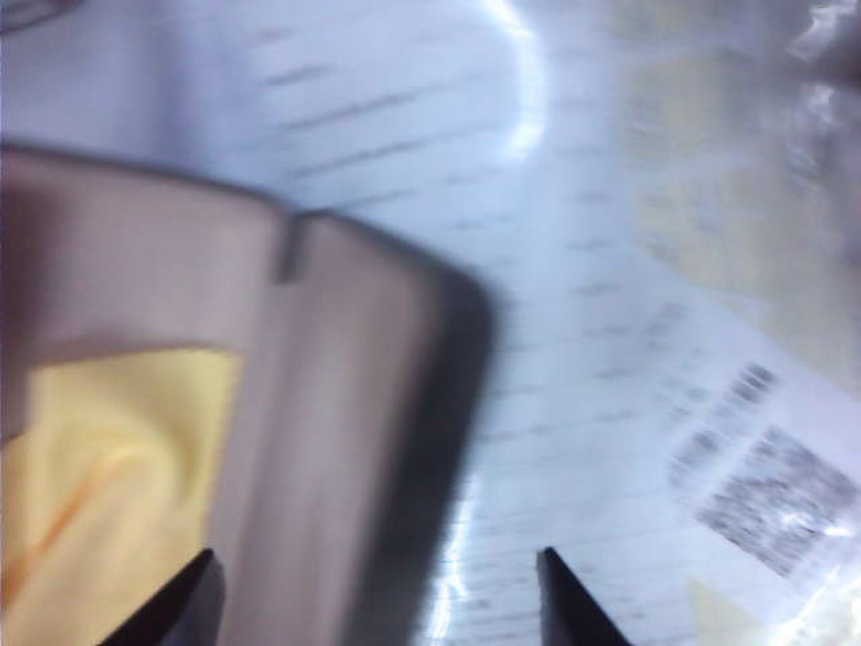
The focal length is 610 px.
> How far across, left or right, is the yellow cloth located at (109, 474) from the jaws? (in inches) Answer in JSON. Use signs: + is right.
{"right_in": -3.0}
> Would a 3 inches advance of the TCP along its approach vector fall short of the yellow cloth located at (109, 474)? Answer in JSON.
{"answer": false}
